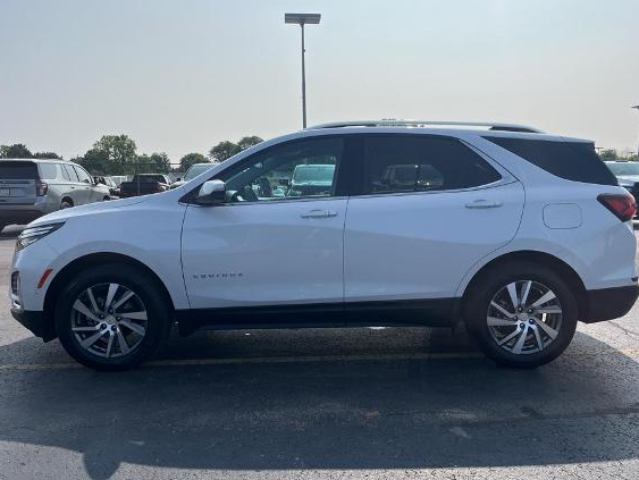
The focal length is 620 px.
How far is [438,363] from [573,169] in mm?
1938

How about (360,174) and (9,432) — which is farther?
(360,174)

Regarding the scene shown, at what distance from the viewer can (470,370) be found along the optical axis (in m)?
5.07

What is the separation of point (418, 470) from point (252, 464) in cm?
93

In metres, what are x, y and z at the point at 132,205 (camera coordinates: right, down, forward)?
(-1.50, -0.27, 5.00)

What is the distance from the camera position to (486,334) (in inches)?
194

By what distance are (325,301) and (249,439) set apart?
1.37 metres

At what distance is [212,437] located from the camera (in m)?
3.88

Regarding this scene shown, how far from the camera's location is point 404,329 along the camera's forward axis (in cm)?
637

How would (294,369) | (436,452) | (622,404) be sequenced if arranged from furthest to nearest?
(294,369) > (622,404) > (436,452)

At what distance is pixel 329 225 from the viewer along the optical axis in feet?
15.9

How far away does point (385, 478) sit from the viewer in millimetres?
3353

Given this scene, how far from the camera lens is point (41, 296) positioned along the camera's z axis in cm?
494

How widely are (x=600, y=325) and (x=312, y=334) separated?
2.97m

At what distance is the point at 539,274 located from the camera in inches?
192

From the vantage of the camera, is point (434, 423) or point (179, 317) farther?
point (179, 317)

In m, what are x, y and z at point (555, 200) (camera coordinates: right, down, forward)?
(1.86, -0.31, 4.90)

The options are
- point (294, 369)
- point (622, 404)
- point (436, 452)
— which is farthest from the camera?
point (294, 369)

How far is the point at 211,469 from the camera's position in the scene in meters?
3.49

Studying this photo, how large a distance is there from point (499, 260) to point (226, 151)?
33877 millimetres

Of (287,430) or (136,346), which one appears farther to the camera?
(136,346)

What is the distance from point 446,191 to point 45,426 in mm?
3329

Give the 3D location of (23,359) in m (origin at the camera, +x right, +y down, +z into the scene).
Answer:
(-2.57, 1.04, 5.45)
